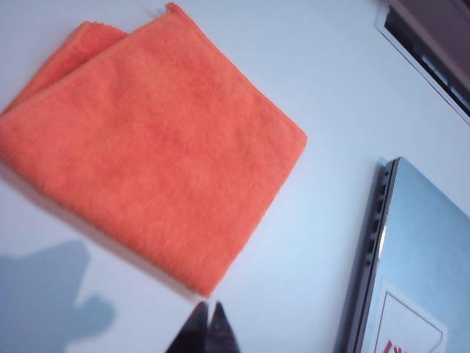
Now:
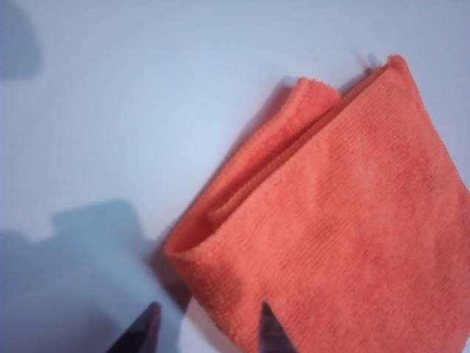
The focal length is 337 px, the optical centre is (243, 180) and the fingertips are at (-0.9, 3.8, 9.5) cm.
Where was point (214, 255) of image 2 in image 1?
[9, 128]
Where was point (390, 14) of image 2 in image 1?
out of view
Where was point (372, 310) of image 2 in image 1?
[176, 173]
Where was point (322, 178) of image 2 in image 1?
[113, 85]
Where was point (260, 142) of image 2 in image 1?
[54, 65]
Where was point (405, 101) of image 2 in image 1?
[184, 32]
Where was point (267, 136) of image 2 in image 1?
[60, 60]
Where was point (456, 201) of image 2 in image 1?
[250, 100]
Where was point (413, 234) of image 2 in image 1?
[210, 123]
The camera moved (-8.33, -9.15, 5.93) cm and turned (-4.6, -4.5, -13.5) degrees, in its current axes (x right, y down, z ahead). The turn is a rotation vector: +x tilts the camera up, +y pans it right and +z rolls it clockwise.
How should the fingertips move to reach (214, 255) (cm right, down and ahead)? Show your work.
Same point in image 1: (9, 128)
Lens distortion: small
With the camera's turn undone = (9, 128) rotated by (4.6, 4.5, 13.5) degrees = (62, 54)
Shift in y = 54 - 255 = -201 px
Pixels from centre = 54 - 180 = -126 px
Depth = (focal length × move down - pixels from centre × move ahead) / shift = (337 × (-9.15) - (-126) × 5.93) / (-201) = (-3083.55 - (-747.18)) / (-201) = -2336.37 / (-201) = 11.6 cm
Right of the camera = (x - centre x) × depth / focal length = (214 - 243) × 11.6 / 337 = -1.0 cm
Down from the camera = (y - centre y) × depth / focal length = (255 - 180) × 11.6 / 337 = 2.6 cm
Offset = (right, down, depth) - fingertips = (-1.0, 2.6, 11.6) - (-0.9, 3.8, 9.5) = (-0.1, -1.2, 2.1) cm
Between the fingers? no
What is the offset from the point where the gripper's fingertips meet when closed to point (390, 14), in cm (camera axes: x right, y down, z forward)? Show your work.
Same point in image 1: out of view, so can't triangulate
Depth ≈ 21.0 cm
Right of the camera ≈ 9.1 cm
Down from the camera ≈ -10.2 cm
Offset = (right, down, depth) - fingertips = (9.1, -10.2, 21.0) - (-0.9, 3.8, 9.5) = (10.0, -14.0, 11.5) cm
Between the fingers? no
